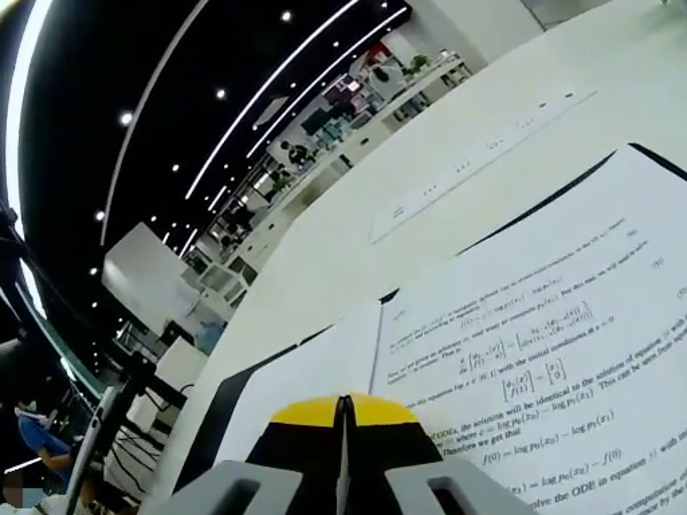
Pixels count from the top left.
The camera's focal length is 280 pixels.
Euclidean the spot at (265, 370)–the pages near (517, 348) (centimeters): 24.3
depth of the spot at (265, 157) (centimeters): 537.4
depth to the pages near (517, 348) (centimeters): 8.8
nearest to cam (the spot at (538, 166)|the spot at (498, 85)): spot at (538, 166)
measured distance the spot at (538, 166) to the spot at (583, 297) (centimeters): 12.9
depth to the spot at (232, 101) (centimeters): 404.9
